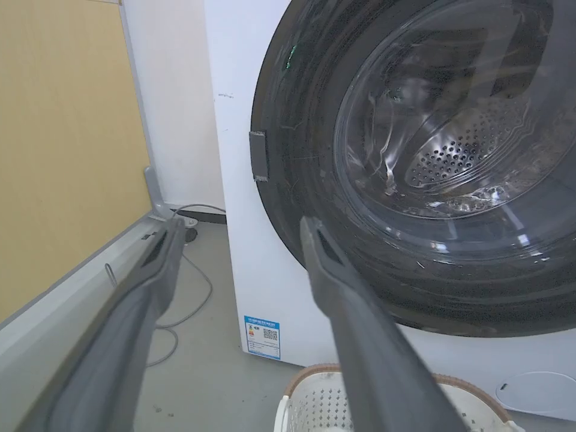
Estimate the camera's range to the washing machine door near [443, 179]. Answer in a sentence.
The photo places the washing machine door near [443, 179] at a depth of 15.8 in.
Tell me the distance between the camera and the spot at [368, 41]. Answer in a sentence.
The estimated depth of the spot at [368, 41] from the camera is 11.8 in.
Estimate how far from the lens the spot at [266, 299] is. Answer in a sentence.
The camera is separated from the spot at [266, 299] by 20.2 in.
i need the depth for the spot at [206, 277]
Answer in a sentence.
The distance from the camera to the spot at [206, 277] is 34.0 in.
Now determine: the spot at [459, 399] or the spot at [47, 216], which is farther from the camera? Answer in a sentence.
As for the spot at [459, 399] and the spot at [47, 216], the farther away is the spot at [47, 216].
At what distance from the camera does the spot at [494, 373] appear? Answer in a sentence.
The distance between the camera and the spot at [494, 373] comes out to 19.4 in.
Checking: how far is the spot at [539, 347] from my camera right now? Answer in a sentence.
Relative to the camera, the spot at [539, 347] sits at a depth of 17.7 in.
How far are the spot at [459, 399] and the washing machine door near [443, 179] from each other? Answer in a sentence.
Measured point to point, the spot at [459, 399] and the washing machine door near [443, 179] are 12.3 in apart.
